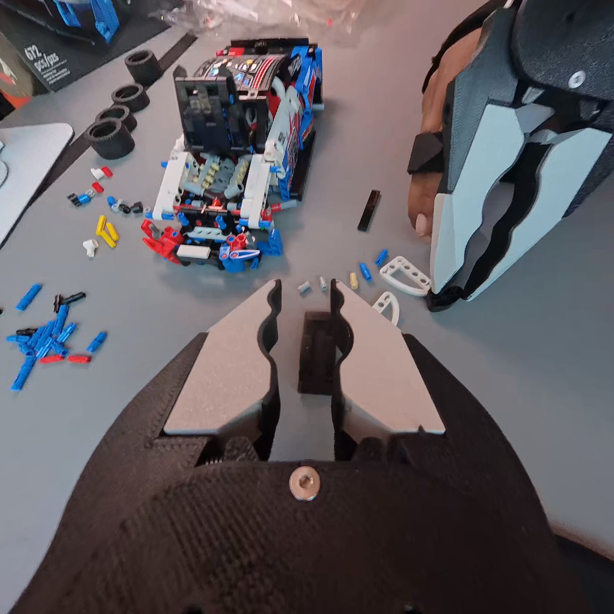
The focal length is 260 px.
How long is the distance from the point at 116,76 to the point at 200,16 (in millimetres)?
159

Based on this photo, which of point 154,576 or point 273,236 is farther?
point 273,236

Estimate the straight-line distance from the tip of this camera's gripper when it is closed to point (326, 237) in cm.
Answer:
8.7

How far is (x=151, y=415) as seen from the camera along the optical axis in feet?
0.217

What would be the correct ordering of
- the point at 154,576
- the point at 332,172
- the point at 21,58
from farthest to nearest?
1. the point at 21,58
2. the point at 332,172
3. the point at 154,576

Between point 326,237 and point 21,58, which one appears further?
point 21,58

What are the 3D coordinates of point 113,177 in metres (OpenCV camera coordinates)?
(-0.212, -0.143, 0.283)

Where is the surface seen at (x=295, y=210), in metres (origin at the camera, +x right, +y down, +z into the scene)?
(-0.010, -0.090, 0.241)

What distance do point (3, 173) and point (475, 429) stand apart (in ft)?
1.577

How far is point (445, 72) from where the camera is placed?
0.477ft

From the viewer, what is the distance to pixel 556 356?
16.6 cm

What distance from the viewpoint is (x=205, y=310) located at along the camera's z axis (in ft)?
0.664

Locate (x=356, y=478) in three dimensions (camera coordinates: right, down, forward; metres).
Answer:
(0.010, 0.034, 0.051)

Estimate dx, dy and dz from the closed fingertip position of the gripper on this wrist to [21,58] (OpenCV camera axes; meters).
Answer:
(-0.379, -0.315, 0.189)

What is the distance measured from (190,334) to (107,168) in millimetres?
230

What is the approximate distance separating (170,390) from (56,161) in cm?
39.9

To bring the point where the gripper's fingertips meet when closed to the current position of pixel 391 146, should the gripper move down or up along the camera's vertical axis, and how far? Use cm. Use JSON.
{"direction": "up", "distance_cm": 15.3}

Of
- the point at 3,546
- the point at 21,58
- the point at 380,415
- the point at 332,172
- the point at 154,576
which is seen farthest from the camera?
the point at 21,58

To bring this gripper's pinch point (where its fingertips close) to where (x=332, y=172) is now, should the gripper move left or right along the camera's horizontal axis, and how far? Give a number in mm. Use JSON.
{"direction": "right", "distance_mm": 26}

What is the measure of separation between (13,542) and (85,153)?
36.7 cm

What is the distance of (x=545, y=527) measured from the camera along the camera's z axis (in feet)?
0.157

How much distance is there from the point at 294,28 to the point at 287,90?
240 mm

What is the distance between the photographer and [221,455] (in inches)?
2.59

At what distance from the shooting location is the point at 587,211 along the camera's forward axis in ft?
0.696

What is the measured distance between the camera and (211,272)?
0.715ft

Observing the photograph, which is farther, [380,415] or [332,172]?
[332,172]

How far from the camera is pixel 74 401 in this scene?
0.179 meters
